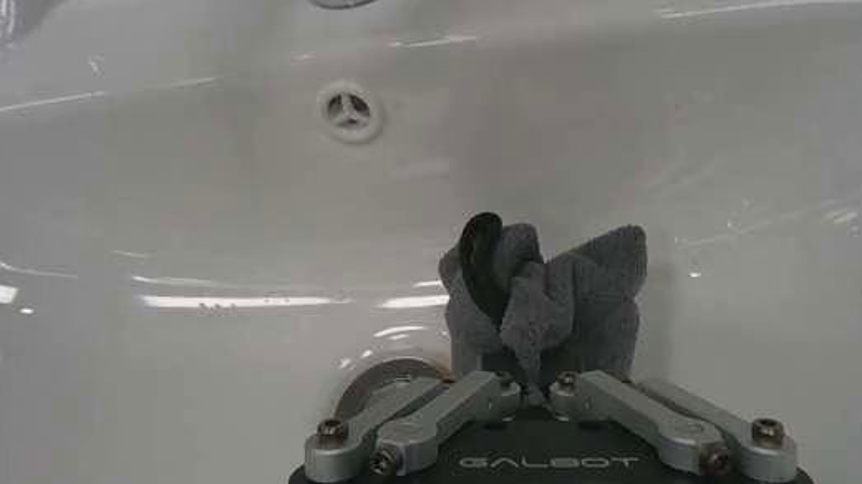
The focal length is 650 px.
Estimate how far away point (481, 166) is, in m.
0.272
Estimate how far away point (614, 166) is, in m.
0.262
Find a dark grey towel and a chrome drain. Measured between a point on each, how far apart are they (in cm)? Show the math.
Dark grey towel: pixel (571, 319), depth ≈ 20.3 cm
Chrome drain: pixel (353, 115), depth ≈ 26.7 cm
Offset in the image plane ≈ 11.0 cm
Depth offset = 26.7 - 20.3 = 6.4 cm
Straight-line distance = sqrt(offset in the image plane^2 + depth offset^2) = sqrt(11.0^2 + 6.4^2) = 12.7 cm
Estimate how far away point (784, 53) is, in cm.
22.8
